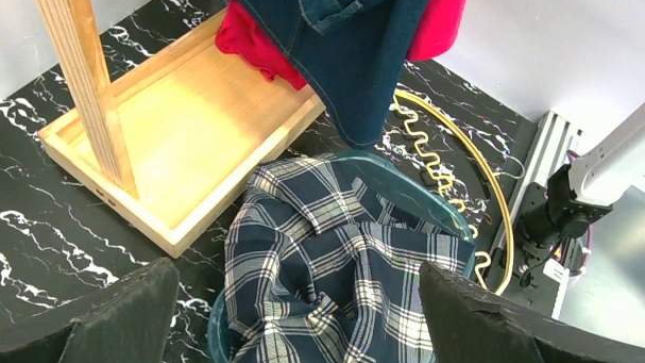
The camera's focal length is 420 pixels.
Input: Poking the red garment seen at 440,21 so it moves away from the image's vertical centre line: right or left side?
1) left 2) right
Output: 1) left
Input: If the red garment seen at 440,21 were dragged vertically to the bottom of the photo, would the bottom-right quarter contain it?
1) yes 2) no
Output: 1) yes
